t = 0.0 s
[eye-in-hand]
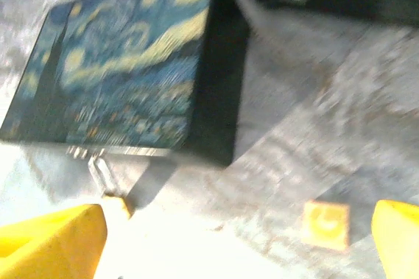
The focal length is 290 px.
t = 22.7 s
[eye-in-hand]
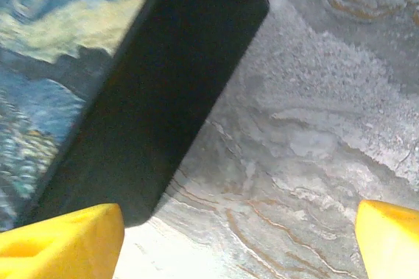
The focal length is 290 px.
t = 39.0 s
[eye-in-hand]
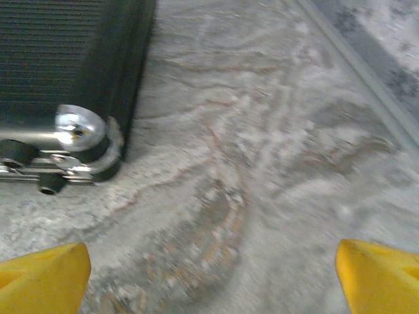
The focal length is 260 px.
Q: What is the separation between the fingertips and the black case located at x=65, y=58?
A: about 4.6 in
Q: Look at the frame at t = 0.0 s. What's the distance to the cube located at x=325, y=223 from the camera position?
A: about 8.4 in
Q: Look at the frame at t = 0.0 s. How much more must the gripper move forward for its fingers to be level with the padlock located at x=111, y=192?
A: about 7.3 in
